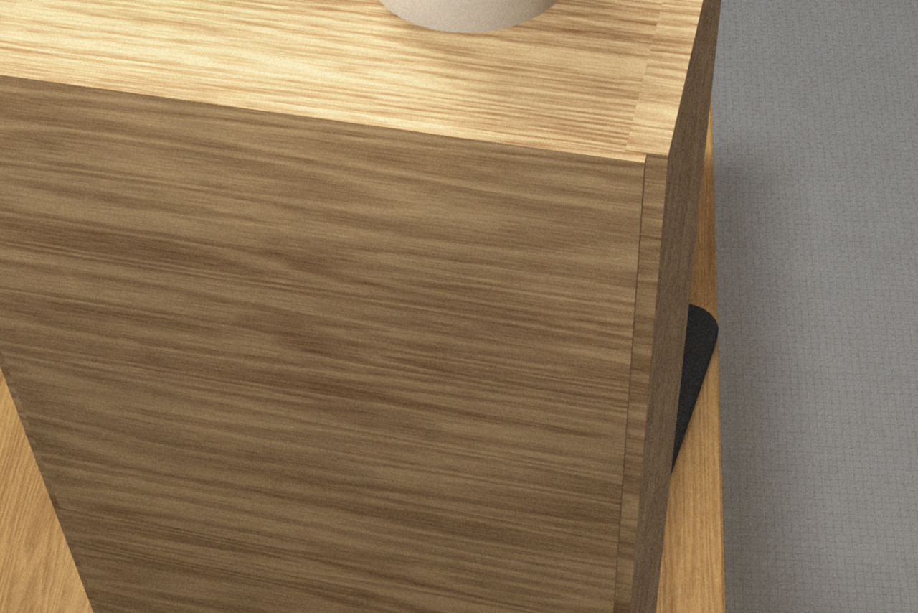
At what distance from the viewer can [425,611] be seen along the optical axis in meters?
0.63

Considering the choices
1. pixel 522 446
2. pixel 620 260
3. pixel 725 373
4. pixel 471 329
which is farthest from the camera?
pixel 725 373

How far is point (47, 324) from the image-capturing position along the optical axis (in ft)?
1.80

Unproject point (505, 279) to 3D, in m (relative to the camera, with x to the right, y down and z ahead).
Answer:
(0.014, -0.008, 0.479)

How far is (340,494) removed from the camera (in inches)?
23.02

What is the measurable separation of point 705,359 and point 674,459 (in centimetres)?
9.6

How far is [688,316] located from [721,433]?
0.92 m

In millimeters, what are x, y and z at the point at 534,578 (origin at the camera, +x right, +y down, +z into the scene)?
(28, 100, 595)

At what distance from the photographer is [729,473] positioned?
2.09 m

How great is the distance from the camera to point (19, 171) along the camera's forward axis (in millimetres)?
495

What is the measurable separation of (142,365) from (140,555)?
5.03 inches

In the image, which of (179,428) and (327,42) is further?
(179,428)

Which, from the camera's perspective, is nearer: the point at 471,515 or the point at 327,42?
the point at 327,42

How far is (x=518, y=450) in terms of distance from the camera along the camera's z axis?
0.54 metres

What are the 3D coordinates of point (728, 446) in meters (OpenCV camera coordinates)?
(0.354, 0.184, 2.122)

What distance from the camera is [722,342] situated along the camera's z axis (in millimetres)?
2244

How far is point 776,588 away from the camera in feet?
6.48

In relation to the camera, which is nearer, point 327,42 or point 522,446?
point 327,42

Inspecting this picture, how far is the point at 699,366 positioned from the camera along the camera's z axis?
1215mm

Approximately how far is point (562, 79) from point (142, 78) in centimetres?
12.0

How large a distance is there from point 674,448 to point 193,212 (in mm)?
726

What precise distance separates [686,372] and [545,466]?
2.243 feet

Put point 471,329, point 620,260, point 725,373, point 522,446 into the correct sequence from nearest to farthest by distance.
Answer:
point 620,260, point 471,329, point 522,446, point 725,373
